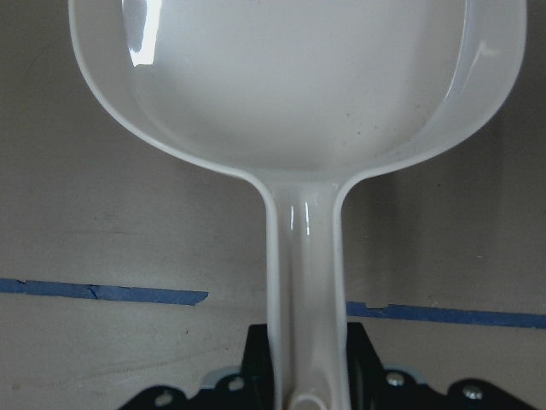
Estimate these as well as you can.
Let me check the distance from pixel (177, 137) to pixel (211, 260).
A: 42 mm
B: 63 mm
C: 28 mm
D: 94 mm
D
How long would a straight line from pixel (8, 46) to pixel (240, 196) be?
A: 279 mm
B: 127 mm
C: 188 mm
C
Calculate the distance from pixel (293, 250) to pixel (27, 240).
A: 107 mm
B: 211 mm
B
Work out whether pixel (27, 240) or pixel (177, 137) is the more distant one.
A: pixel (177, 137)
B: pixel (27, 240)
B
From where this photo was taken, how far away is pixel (240, 196)?
A: 125 mm
B: 273 mm
C: 403 mm
D: 184 mm
B
How far does pixel (293, 250) lie from the point of view of this shot?
A: 291 mm
B: 161 mm
B
